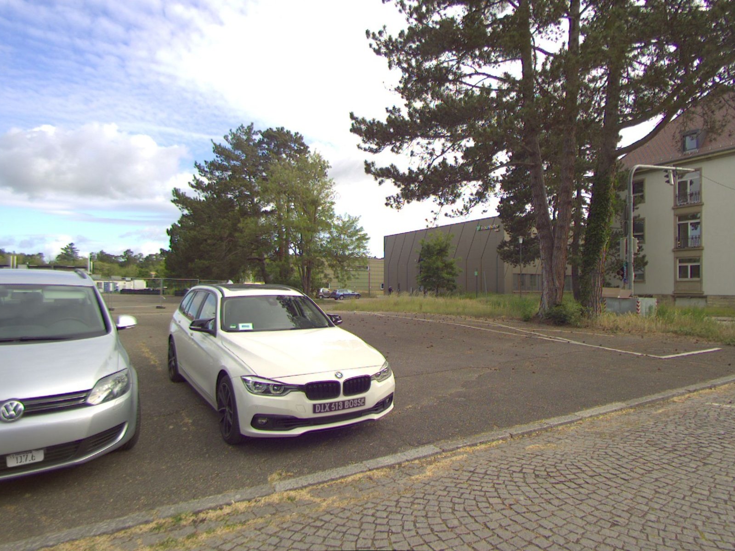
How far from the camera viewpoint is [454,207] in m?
22.3

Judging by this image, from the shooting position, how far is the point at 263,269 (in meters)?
45.0

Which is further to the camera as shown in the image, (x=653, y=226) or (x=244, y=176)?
(x=244, y=176)

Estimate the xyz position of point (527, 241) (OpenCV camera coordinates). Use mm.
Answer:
(15208, -3075, 42754)

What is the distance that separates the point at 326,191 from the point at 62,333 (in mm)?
39203

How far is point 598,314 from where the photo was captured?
1579 centimetres

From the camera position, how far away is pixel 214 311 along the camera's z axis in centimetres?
536

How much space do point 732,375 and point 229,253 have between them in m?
52.4

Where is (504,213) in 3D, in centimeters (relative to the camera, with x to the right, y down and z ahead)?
(1348, -588, 4441)

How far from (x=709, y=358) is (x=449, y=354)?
5.30m

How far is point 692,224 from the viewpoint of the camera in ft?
135

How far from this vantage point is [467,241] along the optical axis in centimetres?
6022

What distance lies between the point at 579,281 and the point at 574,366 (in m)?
9.54

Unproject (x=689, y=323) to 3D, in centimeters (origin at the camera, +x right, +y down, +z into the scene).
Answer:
(934, 135, 1299)

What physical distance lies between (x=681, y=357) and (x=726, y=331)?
4.05 meters

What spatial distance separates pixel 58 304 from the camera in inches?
206

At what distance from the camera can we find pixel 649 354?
9.59 m

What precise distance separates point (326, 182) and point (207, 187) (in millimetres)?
16309

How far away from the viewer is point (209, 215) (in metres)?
46.7

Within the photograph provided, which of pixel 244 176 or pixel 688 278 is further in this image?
pixel 244 176

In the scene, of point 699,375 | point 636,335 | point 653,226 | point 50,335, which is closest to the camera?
point 50,335

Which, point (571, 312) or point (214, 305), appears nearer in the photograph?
point (214, 305)

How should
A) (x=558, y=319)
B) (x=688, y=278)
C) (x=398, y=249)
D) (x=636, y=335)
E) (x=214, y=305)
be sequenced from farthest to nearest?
(x=398, y=249), (x=688, y=278), (x=558, y=319), (x=636, y=335), (x=214, y=305)
